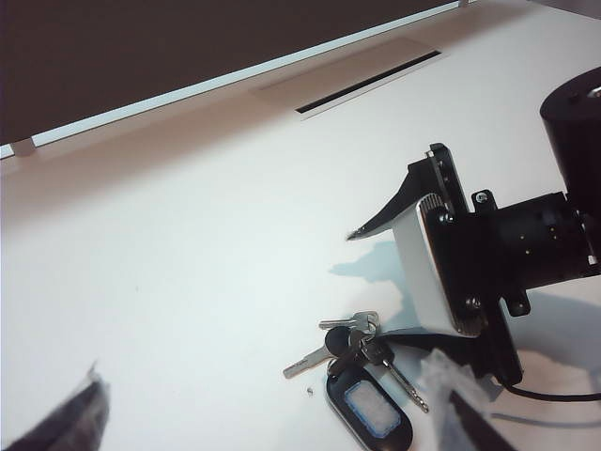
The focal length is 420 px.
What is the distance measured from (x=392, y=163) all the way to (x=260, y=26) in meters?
0.300

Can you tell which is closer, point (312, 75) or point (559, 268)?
point (559, 268)

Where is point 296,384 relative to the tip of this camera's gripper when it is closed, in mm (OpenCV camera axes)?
(0, 77, 216)

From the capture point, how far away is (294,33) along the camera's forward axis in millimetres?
689

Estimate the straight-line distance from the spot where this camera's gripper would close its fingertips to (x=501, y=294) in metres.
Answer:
0.199

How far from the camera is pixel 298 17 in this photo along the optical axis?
0.676 metres

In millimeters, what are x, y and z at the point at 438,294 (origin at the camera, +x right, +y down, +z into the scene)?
(66, 34, 216)

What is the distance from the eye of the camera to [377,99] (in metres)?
0.654

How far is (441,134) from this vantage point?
0.585m

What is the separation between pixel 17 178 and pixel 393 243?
0.409m

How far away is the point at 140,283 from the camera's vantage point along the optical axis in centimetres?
37.1

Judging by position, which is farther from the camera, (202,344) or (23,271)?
(23,271)

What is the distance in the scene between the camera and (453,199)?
0.283m

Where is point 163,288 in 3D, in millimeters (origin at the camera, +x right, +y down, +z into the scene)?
(-124, 54, 368)

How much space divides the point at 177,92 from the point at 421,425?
1.729 feet

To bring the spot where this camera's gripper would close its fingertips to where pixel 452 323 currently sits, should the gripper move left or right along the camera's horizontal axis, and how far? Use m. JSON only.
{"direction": "right", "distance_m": 0.081}

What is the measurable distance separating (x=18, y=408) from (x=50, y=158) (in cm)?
30.8

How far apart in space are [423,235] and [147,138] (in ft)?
1.412

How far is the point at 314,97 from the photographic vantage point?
0.645m

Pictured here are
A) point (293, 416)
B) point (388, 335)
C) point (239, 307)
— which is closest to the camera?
point (293, 416)

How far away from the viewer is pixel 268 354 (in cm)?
32.7

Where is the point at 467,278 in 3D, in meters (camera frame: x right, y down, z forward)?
(0.083, 0.027, 0.223)

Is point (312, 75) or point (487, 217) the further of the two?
point (312, 75)

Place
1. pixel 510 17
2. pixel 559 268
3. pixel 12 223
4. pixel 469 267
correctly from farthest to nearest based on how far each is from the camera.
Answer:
pixel 510 17 → pixel 12 223 → pixel 559 268 → pixel 469 267

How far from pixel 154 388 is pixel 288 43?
1.875ft

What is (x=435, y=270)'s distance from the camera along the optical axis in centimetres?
21.5

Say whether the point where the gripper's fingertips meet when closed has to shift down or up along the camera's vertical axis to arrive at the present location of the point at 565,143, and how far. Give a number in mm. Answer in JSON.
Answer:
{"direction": "up", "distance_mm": 82}
